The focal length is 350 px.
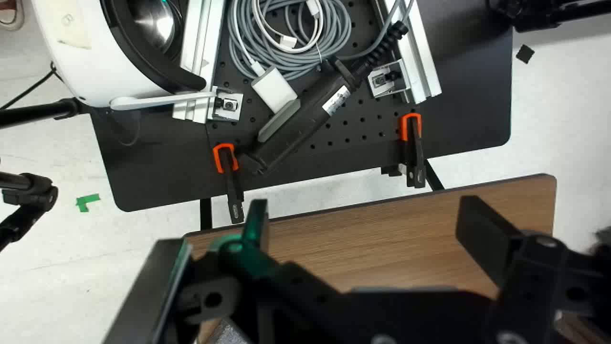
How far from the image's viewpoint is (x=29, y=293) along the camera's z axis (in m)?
1.177

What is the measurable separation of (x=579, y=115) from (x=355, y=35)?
1.215m

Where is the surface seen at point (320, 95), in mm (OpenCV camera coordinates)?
(17, -99, 444)

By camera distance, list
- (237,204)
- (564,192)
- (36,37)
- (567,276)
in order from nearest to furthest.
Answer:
(567,276)
(237,204)
(36,37)
(564,192)

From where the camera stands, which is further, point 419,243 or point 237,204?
point 419,243

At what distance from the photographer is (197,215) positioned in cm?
119.4

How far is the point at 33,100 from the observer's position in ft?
3.420

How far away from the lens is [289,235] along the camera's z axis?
1.755 feet

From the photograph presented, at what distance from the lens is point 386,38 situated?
44.6cm

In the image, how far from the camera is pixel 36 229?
113.4 cm

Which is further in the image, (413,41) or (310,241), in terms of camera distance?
(310,241)

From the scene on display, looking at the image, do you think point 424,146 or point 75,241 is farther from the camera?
point 75,241

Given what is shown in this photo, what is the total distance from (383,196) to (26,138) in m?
1.155

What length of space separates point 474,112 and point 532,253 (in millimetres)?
470

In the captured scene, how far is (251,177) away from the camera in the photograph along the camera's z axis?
0.497 metres

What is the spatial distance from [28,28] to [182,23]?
2.937 feet

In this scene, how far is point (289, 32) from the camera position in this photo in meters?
0.451

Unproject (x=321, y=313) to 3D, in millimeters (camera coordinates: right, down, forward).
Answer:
(3, 31, 79)

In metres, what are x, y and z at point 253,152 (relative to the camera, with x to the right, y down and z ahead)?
(-0.068, -0.027, 0.443)

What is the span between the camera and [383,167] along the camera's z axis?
0.562 m

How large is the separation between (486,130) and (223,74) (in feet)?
1.302

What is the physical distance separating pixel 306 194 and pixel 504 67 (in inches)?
31.05

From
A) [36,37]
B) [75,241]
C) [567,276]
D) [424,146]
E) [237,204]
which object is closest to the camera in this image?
[567,276]
